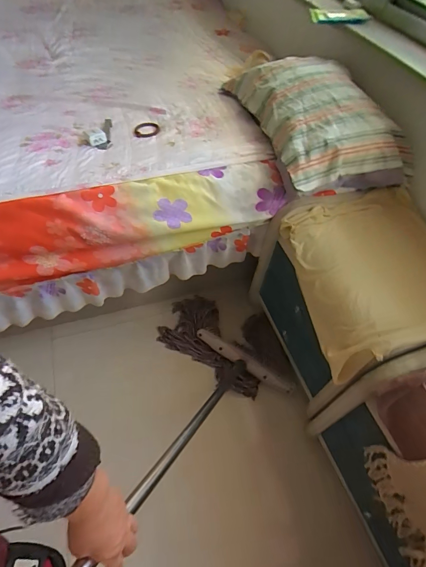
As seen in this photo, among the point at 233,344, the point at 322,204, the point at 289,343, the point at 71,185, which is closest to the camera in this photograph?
the point at 71,185

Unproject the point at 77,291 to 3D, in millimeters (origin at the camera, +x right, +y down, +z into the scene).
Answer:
(-373, 23, 932)

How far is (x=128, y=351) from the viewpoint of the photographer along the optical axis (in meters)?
1.142

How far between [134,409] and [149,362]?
0.154 m

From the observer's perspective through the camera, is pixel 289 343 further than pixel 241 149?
Yes

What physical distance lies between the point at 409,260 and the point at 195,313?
677 mm

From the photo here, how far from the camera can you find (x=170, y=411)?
1059 millimetres

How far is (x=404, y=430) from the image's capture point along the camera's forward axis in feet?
2.040

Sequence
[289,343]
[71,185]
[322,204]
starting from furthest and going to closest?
[289,343] → [322,204] → [71,185]

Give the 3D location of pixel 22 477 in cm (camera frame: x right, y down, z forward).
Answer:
(-16.4, 16.8, 29.2)

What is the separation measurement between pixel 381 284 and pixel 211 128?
25.79 inches

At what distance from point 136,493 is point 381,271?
69.3 centimetres

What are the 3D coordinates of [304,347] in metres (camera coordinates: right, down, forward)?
(0.258, 0.182, 0.958)

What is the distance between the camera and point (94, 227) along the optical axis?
0.795m

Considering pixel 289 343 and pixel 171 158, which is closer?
pixel 171 158

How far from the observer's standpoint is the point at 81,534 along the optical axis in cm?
40.3

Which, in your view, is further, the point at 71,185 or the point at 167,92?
the point at 167,92

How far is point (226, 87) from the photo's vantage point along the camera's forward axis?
1.113 m

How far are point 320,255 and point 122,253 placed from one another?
498 mm

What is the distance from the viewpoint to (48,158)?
0.891 meters

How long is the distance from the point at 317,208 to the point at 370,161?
17.3 cm

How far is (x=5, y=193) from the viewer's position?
0.775 metres

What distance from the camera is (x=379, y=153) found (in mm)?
866
